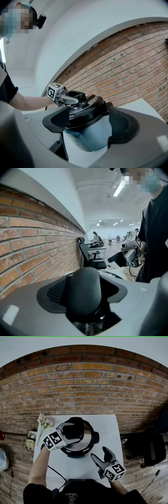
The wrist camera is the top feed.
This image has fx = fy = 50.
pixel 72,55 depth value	474 mm.
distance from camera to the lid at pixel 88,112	151 mm.
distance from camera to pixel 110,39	365 mm.
